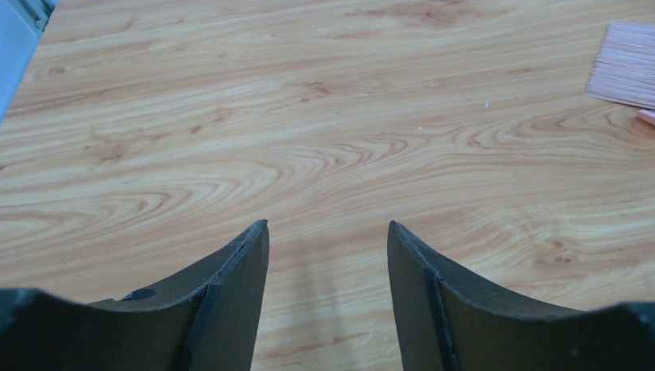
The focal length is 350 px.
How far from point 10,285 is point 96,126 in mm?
140

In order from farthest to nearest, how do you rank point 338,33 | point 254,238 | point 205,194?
point 338,33 > point 205,194 > point 254,238

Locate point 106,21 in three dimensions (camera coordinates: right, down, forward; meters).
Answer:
(-0.253, -0.188, 0.398)

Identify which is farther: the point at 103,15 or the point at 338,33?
the point at 103,15

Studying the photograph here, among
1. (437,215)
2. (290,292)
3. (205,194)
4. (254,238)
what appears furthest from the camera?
(205,194)

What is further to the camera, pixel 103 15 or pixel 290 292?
pixel 103 15

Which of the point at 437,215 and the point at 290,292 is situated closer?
the point at 290,292

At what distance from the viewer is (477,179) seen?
0.25 m

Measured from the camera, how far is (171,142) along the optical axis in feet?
0.95

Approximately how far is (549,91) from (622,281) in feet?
0.55

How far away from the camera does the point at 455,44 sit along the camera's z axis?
0.34 meters

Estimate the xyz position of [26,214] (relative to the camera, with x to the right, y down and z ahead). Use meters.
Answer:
(-0.224, 0.022, 0.257)

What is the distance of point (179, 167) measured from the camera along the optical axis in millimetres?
273

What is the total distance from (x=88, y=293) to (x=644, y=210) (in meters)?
0.37

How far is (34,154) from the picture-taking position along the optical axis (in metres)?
0.29

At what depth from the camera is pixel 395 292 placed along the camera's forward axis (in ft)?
0.42

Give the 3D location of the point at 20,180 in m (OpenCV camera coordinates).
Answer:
(-0.244, -0.004, 0.275)

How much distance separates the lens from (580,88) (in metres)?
0.30

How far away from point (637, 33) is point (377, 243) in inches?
13.45

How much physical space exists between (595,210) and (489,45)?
0.611ft

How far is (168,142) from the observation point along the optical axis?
0.950 ft

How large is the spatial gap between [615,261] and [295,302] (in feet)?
0.66

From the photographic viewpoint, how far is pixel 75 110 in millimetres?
317
